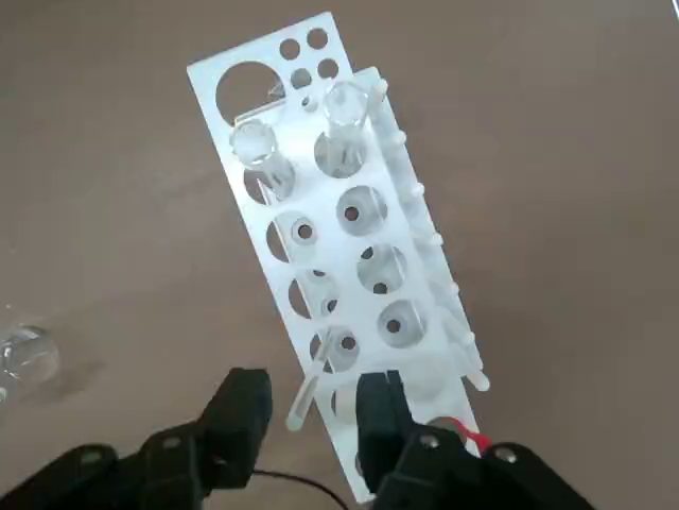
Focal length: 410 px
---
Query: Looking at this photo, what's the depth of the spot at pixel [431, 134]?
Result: The z-distance from the camera to the spot at pixel [431, 134] is 28.1 cm.
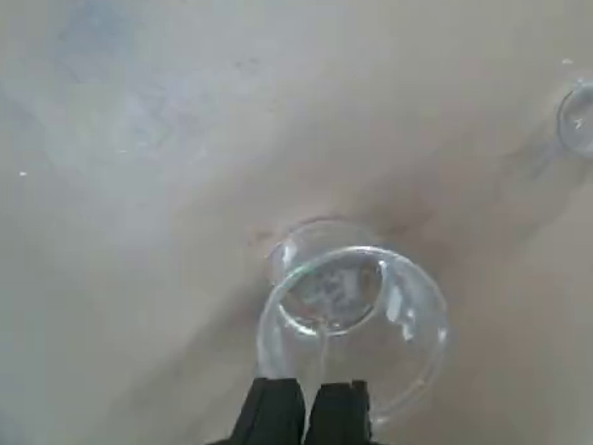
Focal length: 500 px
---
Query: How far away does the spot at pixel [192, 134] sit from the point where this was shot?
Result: The z-distance from the camera to the spot at pixel [192, 134] is 27.9 cm.
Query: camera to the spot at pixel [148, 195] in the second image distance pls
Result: The spot at pixel [148, 195] in the second image is at a depth of 28.3 cm.
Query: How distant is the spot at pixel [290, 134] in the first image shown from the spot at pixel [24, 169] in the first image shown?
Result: Taking depth into account, the spot at pixel [24, 169] in the first image shown and the spot at pixel [290, 134] in the first image shown are 21.6 cm apart.
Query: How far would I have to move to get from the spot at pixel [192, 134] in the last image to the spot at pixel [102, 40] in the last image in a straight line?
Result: The distance of the spot at pixel [192, 134] in the last image from the spot at pixel [102, 40] in the last image is about 6.4 cm.
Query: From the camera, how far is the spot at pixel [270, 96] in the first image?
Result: The spot at pixel [270, 96] in the first image has a depth from the camera of 27.7 cm.
